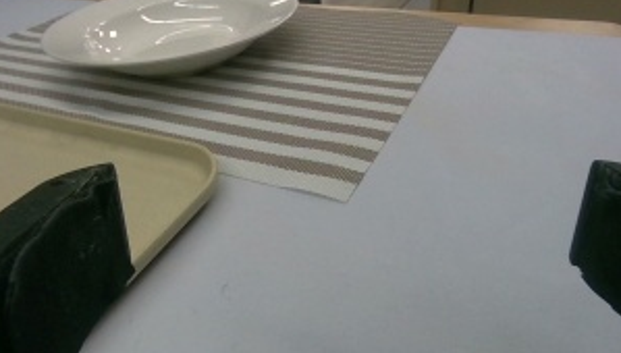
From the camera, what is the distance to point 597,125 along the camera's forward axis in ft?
0.868

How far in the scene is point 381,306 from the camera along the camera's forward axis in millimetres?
177

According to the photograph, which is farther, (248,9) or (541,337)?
(248,9)

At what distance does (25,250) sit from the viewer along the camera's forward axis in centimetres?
6.1

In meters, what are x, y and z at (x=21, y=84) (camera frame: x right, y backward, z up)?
(-0.245, -0.386, 0.078)

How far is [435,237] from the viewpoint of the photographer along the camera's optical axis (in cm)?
20.4

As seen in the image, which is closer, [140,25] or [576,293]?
[576,293]

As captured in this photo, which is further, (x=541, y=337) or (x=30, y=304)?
(x=541, y=337)

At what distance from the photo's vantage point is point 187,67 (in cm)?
34.6

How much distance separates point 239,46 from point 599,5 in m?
1.397

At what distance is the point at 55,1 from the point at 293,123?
491 millimetres

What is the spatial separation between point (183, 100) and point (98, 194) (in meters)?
0.270

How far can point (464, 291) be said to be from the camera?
0.178 m

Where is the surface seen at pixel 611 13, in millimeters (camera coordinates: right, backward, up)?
(891, -1322, 482)

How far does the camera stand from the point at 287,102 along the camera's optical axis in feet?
1.050

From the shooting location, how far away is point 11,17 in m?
0.551

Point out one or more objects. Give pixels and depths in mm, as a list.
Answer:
- striped placemat (325, 94): 327 mm
- white plate (173, 21): 449 mm

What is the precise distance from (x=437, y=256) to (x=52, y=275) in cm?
16.0
